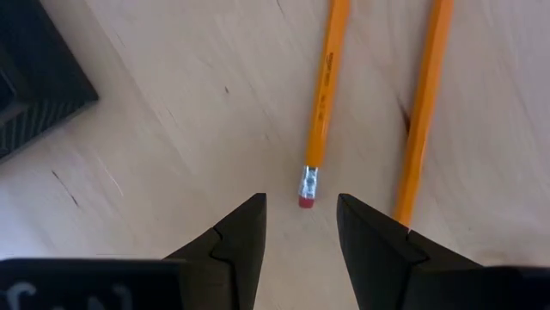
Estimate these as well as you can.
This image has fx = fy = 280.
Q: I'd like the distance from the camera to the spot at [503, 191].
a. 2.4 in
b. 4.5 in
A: b
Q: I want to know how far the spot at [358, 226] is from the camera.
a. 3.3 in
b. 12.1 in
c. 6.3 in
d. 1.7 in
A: a
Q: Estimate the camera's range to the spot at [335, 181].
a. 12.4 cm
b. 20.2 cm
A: a
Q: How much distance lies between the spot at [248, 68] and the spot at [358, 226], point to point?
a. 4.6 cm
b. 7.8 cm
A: b
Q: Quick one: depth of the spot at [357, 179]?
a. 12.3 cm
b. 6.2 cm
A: a
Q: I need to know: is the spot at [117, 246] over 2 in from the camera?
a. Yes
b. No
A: a
